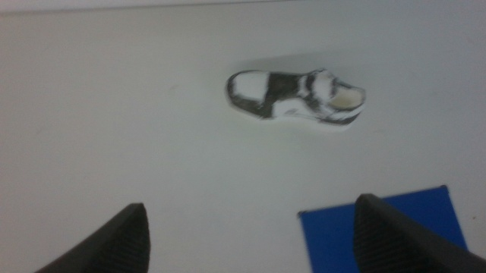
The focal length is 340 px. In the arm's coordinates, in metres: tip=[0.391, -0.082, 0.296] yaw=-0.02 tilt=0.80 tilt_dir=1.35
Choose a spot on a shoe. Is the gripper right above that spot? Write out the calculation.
Shoe: at (296, 96)
Where the gripper would land: (205, 265)
Offset right in the image ≈ 0.097 m
Offset up in the image ≈ 0.171 m
Image right, in the arm's axes = (cos(yaw), sin(yaw)) = (cos(-0.02), sin(-0.02)) = (1.000, -0.020)
Image up, in the arm's axes = (-sin(yaw), cos(yaw)) = (0.020, 1.000)
Move = offset right × image right + offset up × image up = 0.097 × (1.000, -0.020) + 0.171 × (0.020, 1.000) = (0.100, 0.169) m
Target = tip + move = (0.391, -0.082) + (0.100, 0.169) = (0.491, 0.087) m
Distance to move = √(0.100² + 0.169²) = 0.196 m
Lined up (within 0.02 m)? 0.196 ≥ 0.02, so no
